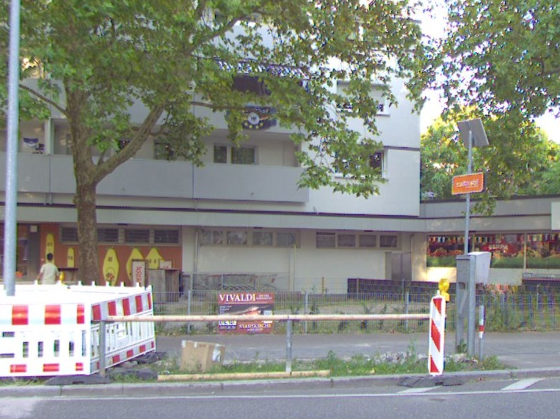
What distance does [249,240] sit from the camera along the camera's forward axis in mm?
30486

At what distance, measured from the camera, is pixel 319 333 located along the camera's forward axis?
15.1 metres

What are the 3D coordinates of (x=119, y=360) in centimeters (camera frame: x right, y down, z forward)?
(-226, 204, 1016)

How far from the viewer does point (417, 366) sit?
10.5 metres

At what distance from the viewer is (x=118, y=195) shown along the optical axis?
2886cm

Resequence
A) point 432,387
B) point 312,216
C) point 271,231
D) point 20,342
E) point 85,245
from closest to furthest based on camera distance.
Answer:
1. point 432,387
2. point 20,342
3. point 85,245
4. point 312,216
5. point 271,231

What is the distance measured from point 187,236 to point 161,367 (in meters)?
19.6

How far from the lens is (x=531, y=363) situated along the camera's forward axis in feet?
36.3

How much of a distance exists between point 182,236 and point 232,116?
618cm

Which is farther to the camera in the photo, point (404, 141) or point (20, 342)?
point (404, 141)

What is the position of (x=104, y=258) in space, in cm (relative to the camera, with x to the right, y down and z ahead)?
(-686, 187, 2854)

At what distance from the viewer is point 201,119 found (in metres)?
25.6

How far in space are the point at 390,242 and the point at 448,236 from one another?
2681 mm

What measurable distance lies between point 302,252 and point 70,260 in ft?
30.9

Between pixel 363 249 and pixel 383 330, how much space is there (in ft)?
52.4

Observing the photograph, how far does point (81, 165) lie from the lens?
22807mm

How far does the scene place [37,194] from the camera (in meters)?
28.0

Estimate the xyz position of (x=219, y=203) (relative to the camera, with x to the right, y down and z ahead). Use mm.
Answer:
(-2480, -225, 29982)

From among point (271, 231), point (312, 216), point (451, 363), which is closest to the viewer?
point (451, 363)

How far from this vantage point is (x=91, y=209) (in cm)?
2309

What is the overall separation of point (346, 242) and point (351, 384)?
2217 centimetres

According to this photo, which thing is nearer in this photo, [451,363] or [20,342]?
[451,363]
